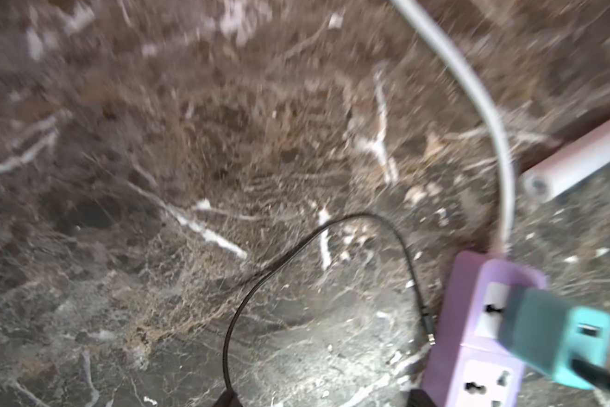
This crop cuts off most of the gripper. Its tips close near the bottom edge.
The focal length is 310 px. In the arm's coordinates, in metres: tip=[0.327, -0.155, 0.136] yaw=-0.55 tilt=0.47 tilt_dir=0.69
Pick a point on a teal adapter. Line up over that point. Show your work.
Teal adapter: pixel (553, 332)
Going straight down, the gripper lands at: (294, 302)
Error right in the image ≈ 0.131 m
Error up in the image ≈ -0.003 m
Image right, in the arm's axes = (cos(yaw), sin(yaw)) = (cos(-0.55), sin(-0.55)) = (0.853, -0.523)
Image up, in the arm's axes = (-sin(yaw), cos(yaw)) = (0.523, 0.853)
Move = error right × image right + error up × image up = 0.131 × (0.853, -0.523) + (-0.003) × (0.523, 0.853) = (0.110, -0.071) m
Target = tip + move = (0.327, -0.155) + (0.110, -0.071) = (0.437, -0.226) m
Distance to move = √(0.110² + (-0.071)²) = 0.131 m
Lined up before moving (within 0.02 m)? 0.131 ≥ 0.02, so no
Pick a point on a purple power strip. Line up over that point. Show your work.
Purple power strip: pixel (473, 372)
Going straight down, the gripper lands at: (294, 302)
Error right in the image ≈ 0.112 m
Error up in the image ≈ -0.039 m
Image right, in the arm's axes = (cos(yaw), sin(yaw)) = (cos(-0.55), sin(-0.55)) = (0.853, -0.523)
Image up, in the arm's axes = (-sin(yaw), cos(yaw)) = (0.523, 0.853)
Move = error right × image right + error up × image up = 0.112 × (0.853, -0.523) + (-0.039) × (0.523, 0.853) = (0.075, -0.092) m
Target = tip + move = (0.327, -0.155) + (0.075, -0.092) = (0.402, -0.247) m
Distance to move = √(0.075² + (-0.092)²) = 0.119 m
Lined up before moving (within 0.02 m)? 0.119 ≥ 0.02, so no
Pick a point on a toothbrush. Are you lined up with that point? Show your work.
Toothbrush: pixel (587, 154)
Going straight down, the gripper lands at: (294, 302)
Error right in the image ≈ 0.201 m
Error up in the image ≈ 0.095 m
Image right, in the arm's axes = (cos(yaw), sin(yaw)) = (cos(-0.55), sin(-0.55)) = (0.853, -0.523)
Image up, in the arm's axes = (-sin(yaw), cos(yaw)) = (0.523, 0.853)
Move = error right × image right + error up × image up = 0.201 × (0.853, -0.523) + 0.095 × (0.523, 0.853) = (0.221, -0.024) m
Target = tip + move = (0.327, -0.155) + (0.221, -0.024) = (0.548, -0.179) m
Distance to move = √(0.221² + (-0.024)²) = 0.222 m
Lined up (within 0.02 m)? 0.222 ≥ 0.02, so no
